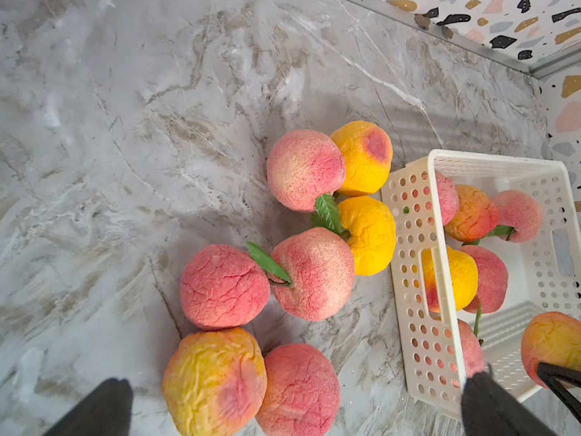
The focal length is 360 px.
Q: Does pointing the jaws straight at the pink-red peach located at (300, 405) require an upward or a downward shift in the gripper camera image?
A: down
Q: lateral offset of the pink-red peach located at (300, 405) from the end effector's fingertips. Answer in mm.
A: right: 3 millimetres
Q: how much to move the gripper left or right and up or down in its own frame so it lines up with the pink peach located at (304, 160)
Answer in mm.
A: right: 7 millimetres and down: 24 millimetres
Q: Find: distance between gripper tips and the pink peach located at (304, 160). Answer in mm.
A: 215 millimetres
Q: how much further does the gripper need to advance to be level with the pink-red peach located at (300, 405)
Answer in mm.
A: 103 millimetres
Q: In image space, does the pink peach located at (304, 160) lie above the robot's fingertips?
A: yes
